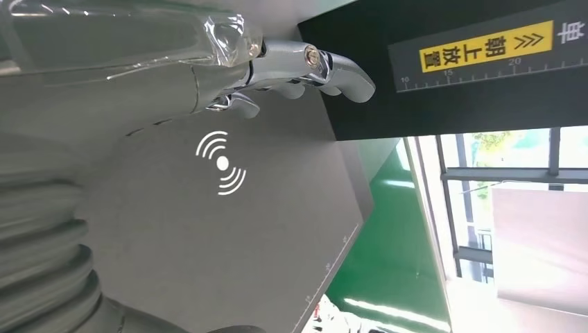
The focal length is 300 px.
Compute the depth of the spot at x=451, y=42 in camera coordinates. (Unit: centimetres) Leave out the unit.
21.0

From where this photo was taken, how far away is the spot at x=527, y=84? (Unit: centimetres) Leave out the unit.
19.8

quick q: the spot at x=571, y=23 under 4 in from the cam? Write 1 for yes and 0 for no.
0

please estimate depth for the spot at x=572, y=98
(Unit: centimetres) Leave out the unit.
18.8

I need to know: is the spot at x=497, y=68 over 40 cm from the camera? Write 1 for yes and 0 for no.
0

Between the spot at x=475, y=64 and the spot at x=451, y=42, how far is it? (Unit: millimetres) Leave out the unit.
23

